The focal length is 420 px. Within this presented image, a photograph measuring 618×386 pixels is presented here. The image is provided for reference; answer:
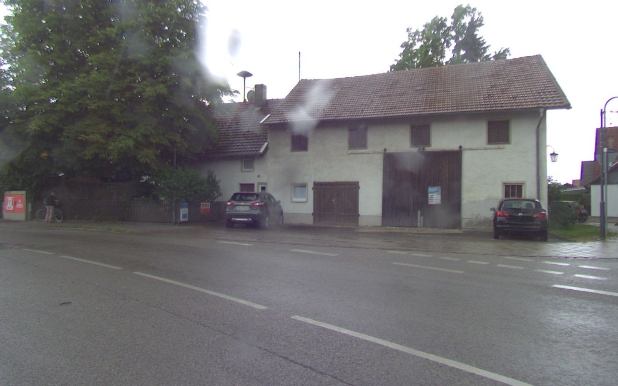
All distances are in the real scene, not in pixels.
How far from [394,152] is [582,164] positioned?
231ft

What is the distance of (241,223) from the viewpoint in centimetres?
1721

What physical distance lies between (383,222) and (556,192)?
8.19m

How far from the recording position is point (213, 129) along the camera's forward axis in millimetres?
21943

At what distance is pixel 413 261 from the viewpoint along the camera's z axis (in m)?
9.08

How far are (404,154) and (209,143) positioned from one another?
9.94 m

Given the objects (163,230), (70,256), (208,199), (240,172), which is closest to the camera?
(70,256)

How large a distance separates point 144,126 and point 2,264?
33.0 feet

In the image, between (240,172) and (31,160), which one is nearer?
(31,160)

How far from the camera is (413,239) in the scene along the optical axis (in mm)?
13708

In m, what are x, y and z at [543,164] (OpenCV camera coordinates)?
(10.17, -1.19, 18.23)

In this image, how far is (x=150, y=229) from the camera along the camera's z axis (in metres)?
17.8

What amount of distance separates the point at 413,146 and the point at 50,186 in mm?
19079

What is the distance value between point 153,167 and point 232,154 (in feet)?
18.1

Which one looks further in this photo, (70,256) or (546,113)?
(546,113)

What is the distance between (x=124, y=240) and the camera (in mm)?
13930

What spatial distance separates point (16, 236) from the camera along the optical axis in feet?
50.5

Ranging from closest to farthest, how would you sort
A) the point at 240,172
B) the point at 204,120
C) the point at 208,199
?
the point at 204,120 → the point at 208,199 → the point at 240,172

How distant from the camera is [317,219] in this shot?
21.5m

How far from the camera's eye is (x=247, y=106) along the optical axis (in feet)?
93.6

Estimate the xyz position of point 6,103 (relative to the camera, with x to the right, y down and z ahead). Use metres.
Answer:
(-13.12, -3.80, 17.75)

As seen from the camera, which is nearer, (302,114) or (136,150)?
(136,150)

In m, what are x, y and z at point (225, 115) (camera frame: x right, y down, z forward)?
(-4.80, -4.32, 23.69)
